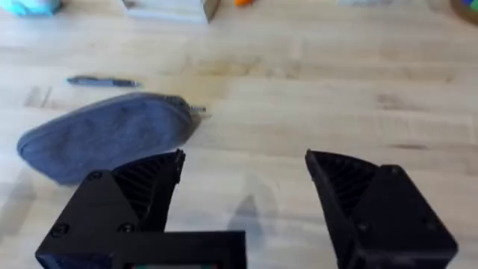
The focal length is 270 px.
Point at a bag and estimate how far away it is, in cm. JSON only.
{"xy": [104, 134], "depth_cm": 37.6}
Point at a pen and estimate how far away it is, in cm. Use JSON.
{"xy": [103, 82], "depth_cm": 48.9}
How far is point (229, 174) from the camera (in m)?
0.40
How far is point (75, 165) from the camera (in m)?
0.39
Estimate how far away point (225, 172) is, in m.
0.40
